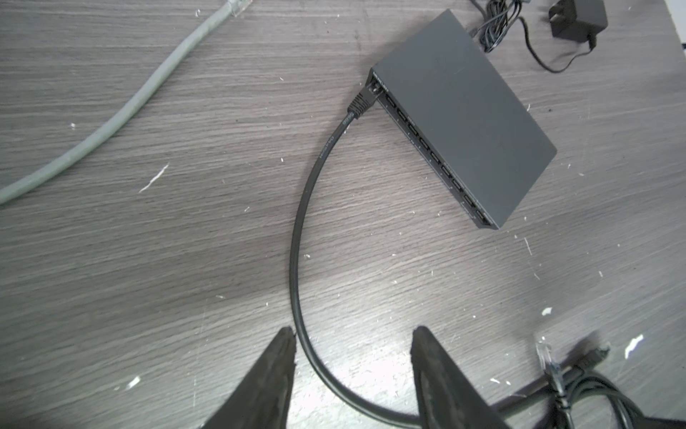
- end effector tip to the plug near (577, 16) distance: 38.6 centimetres
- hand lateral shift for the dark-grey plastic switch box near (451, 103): right: 8.6 centimetres
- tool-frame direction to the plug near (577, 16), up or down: up
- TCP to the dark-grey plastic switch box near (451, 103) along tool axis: 15.2 centimetres
